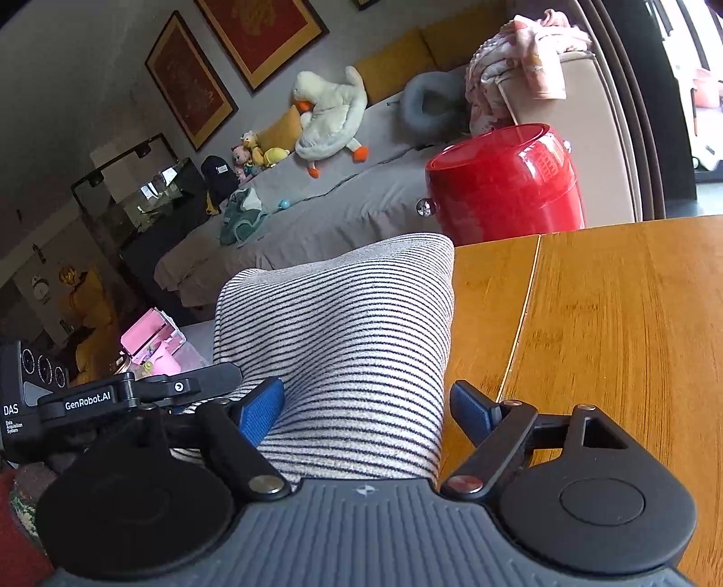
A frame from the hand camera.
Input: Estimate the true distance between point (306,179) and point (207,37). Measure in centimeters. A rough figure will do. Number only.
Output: 141
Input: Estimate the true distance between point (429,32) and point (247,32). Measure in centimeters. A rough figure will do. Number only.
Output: 118
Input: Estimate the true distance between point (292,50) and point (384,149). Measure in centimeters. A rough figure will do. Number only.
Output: 90
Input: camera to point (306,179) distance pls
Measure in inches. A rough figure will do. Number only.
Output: 70
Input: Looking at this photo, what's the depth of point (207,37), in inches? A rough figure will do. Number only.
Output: 62
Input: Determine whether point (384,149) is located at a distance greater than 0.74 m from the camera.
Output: yep
